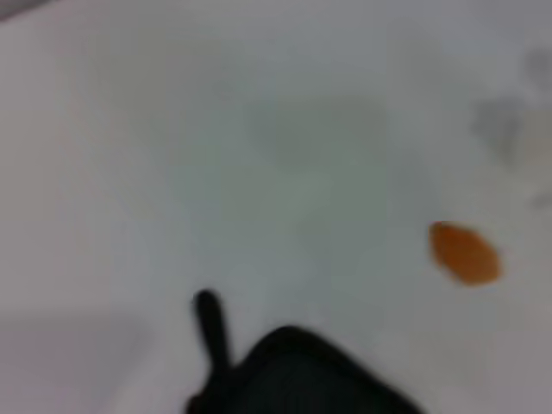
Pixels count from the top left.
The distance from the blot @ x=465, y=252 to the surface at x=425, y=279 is 4.1 cm.
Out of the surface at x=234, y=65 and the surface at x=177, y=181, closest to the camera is the surface at x=177, y=181.
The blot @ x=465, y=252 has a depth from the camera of 37.3 cm.
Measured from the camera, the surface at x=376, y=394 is 30.9 cm away.
